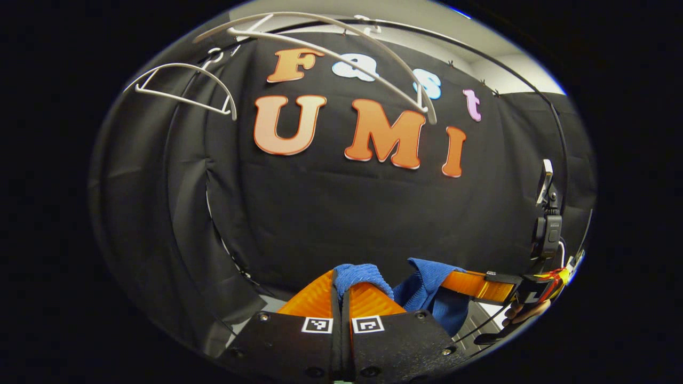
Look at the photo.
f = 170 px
From the lens, the spot at pixel 284,77 is about 0.586 metres away.
By my estimate, the spot at pixel 343,207 is 0.784 metres from the camera.
The distance between the camera and the spot at pixel 384,277 comes out to 0.884 metres.
Measured from the camera, the spot at pixel 196,223 is 0.588 metres away.
Measured from the camera, the spot at pixel 448,259 is 0.886 metres away.
The distance between the camera and the spot at pixel 318,111 comes out to 0.664 metres.
Measured from the camera, the spot at pixel 352,92 is 0.644 metres away.
